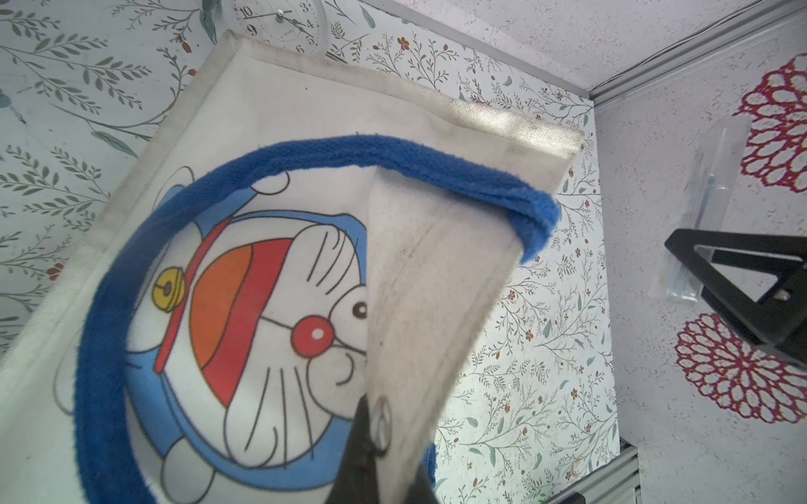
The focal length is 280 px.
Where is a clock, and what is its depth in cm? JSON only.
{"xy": [287, 23], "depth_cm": 28.7}
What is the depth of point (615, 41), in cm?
52.2
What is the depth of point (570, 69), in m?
0.582
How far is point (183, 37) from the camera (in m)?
0.281
